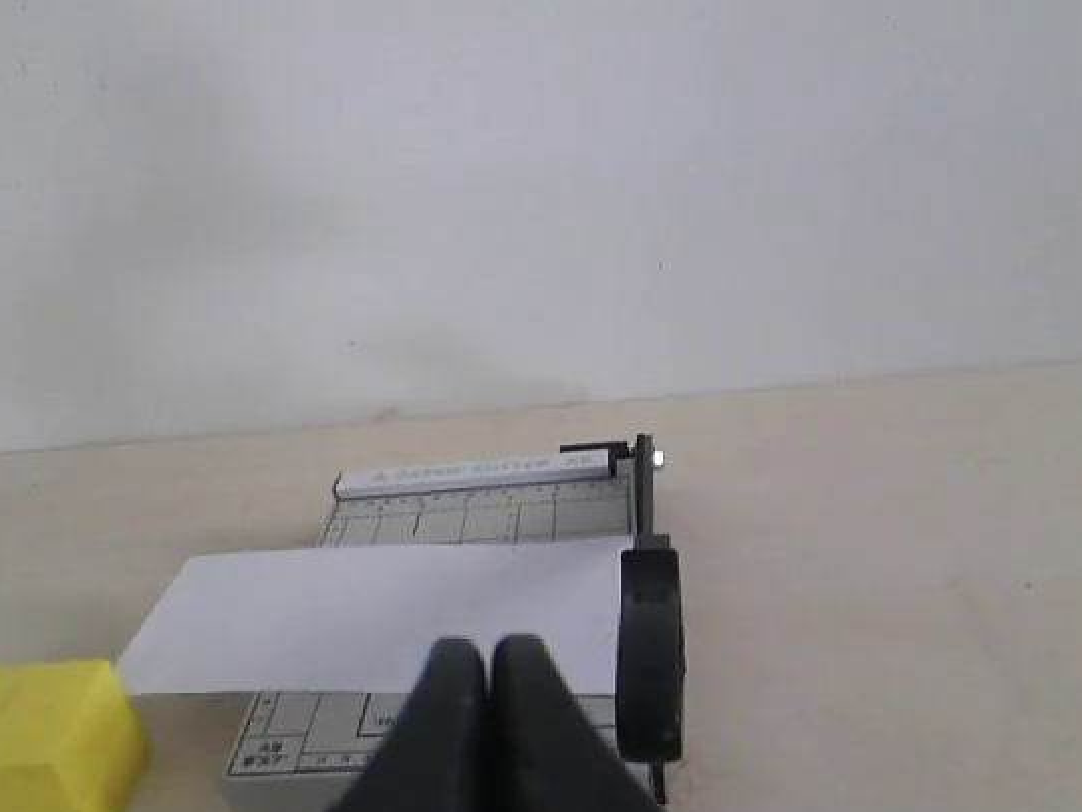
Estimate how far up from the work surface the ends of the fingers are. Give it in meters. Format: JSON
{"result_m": 0.261}
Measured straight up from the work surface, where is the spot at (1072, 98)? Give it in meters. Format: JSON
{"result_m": 0.171}
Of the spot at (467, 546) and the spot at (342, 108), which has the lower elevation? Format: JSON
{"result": "spot at (467, 546)"}
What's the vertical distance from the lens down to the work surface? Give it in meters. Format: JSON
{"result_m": 0.347}
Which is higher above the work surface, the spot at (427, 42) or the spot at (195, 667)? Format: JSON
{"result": "spot at (427, 42)"}
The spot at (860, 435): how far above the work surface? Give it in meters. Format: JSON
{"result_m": 0.000}
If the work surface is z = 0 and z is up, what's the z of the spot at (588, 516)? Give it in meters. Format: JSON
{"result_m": 0.036}
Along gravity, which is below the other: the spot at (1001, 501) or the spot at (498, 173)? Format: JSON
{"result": "spot at (1001, 501)"}
